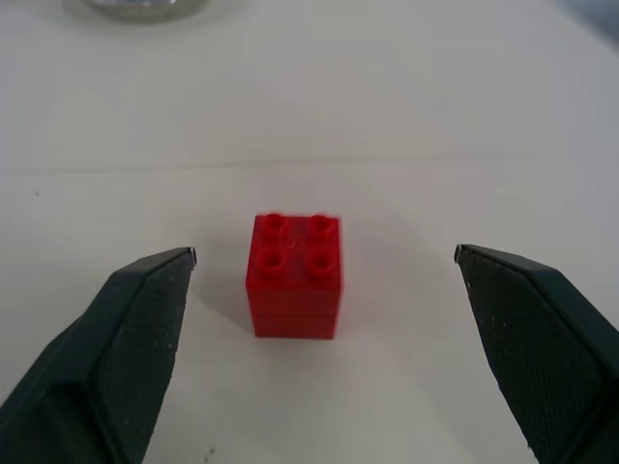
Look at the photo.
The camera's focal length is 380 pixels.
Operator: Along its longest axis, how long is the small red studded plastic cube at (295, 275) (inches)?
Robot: 1.9 inches.
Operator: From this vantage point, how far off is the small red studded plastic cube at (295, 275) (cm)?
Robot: About 12.8 centimeters from the camera.
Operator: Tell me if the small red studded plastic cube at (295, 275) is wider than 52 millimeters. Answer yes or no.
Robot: No
